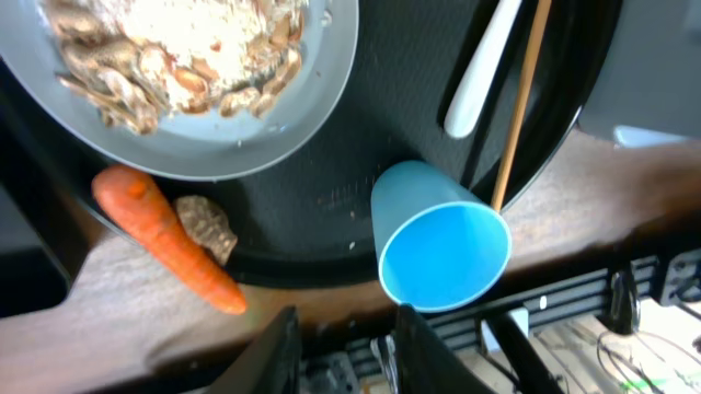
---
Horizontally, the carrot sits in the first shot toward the left.
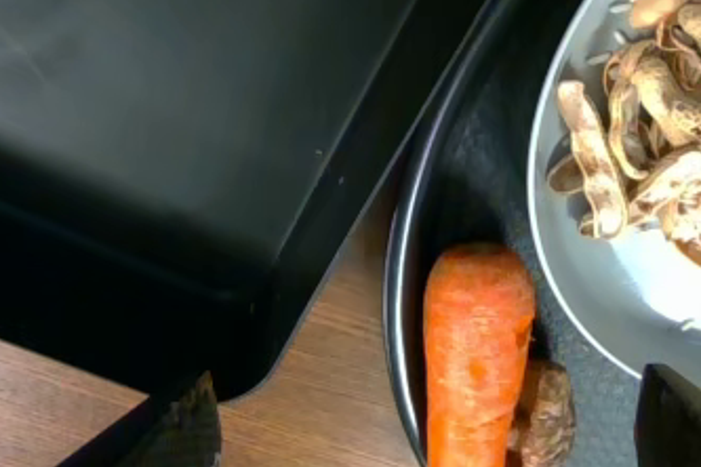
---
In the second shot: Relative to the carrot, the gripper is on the left.
